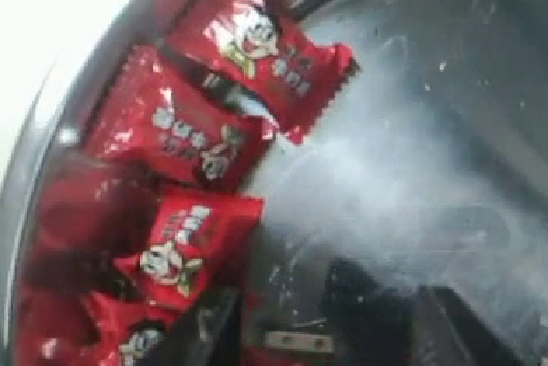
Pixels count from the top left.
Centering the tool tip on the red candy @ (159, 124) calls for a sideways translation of 40 mm left.
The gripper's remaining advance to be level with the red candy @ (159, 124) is 54 mm.
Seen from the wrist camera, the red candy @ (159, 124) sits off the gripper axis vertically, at 21 mm up.
